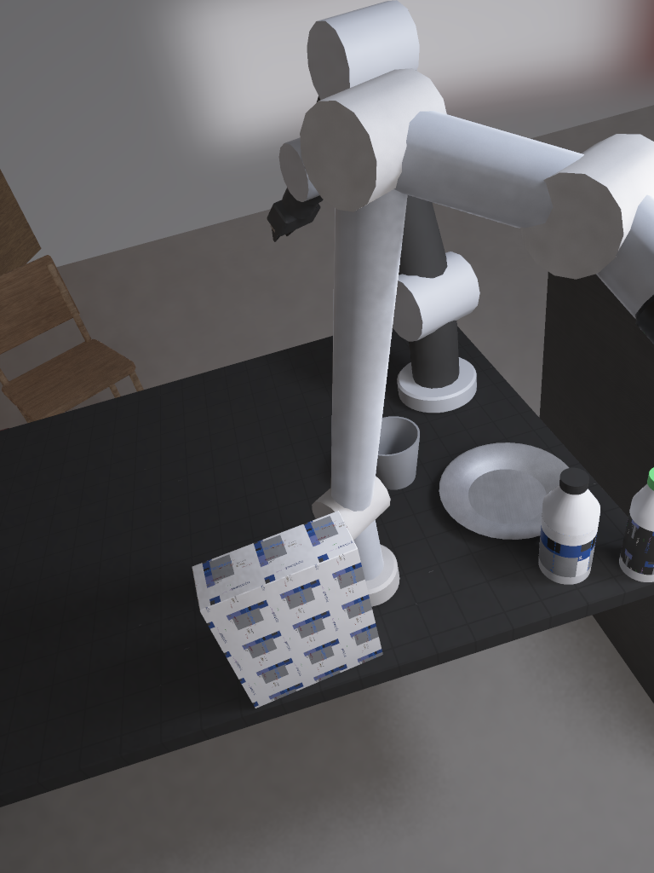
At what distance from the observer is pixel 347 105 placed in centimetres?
32.2

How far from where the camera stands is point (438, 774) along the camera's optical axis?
4.627ft

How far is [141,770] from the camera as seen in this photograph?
61.08 inches

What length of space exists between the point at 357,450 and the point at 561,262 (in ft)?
0.88

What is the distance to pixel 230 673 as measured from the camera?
2.343 ft

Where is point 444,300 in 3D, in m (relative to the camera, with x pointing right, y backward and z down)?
(0.184, -0.902, -0.211)

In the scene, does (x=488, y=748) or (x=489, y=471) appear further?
(x=488, y=748)

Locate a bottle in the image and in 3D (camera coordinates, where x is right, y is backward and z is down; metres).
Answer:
(569, 529), at (0.274, -0.656, 0.105)

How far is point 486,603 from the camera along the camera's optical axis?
2.369ft

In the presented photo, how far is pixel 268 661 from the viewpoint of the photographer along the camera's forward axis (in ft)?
2.06

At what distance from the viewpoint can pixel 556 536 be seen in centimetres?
67.5

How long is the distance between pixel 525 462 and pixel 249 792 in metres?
1.15

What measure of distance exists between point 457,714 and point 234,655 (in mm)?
1120

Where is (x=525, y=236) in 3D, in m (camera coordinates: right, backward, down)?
(0.124, -0.362, -0.125)

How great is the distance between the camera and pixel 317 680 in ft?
2.24

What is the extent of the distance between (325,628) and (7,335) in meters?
2.21

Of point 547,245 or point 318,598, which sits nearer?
point 547,245

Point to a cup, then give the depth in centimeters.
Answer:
(394,442), 92.3 centimeters

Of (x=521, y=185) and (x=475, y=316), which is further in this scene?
(x=475, y=316)
